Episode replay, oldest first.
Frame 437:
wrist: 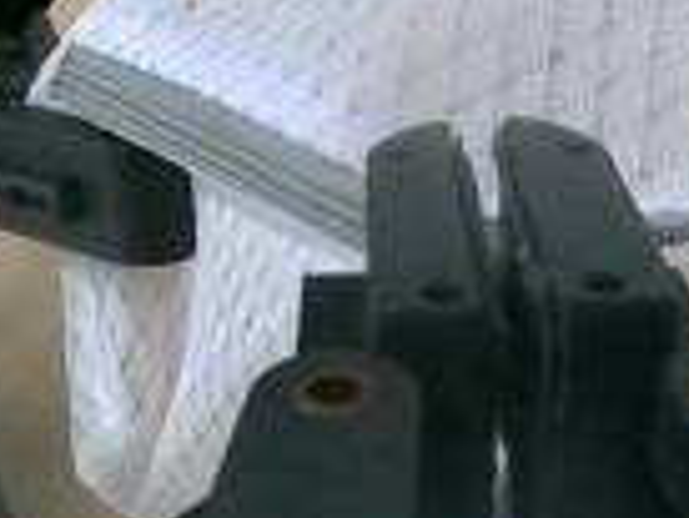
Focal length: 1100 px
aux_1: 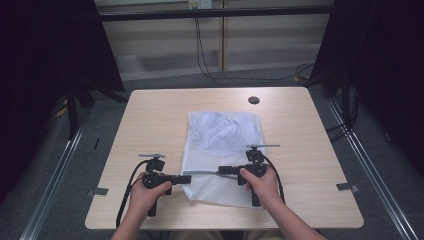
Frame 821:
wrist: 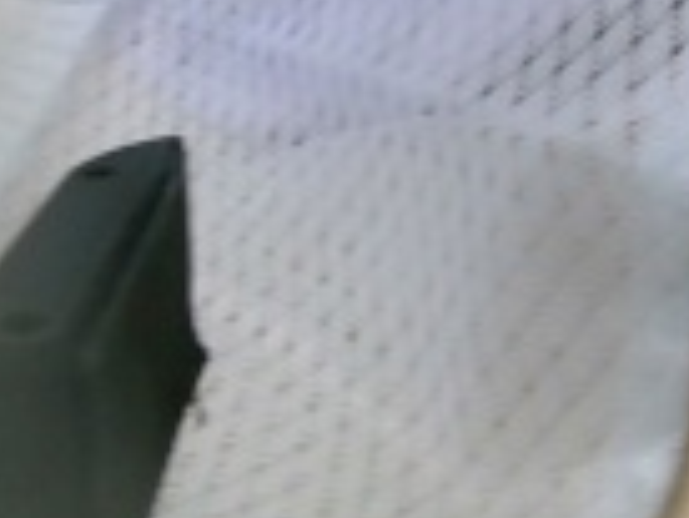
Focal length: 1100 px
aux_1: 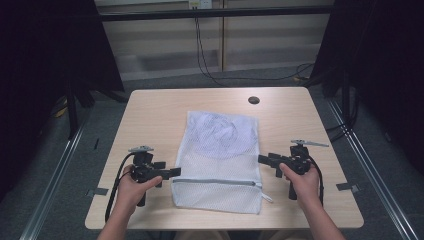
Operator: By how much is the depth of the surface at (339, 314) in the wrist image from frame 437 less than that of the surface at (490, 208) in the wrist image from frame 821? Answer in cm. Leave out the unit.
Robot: 9.1
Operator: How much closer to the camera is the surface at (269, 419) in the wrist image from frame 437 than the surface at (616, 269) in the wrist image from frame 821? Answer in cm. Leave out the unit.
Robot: 9.8
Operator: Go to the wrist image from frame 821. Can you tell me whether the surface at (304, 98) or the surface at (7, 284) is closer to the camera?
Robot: surface at (7, 284)
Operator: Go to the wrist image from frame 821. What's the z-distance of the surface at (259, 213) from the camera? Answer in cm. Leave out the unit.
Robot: 21.4
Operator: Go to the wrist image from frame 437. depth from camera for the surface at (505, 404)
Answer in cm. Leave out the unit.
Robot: 8.4
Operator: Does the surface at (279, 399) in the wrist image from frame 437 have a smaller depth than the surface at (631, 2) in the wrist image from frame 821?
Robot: Yes.
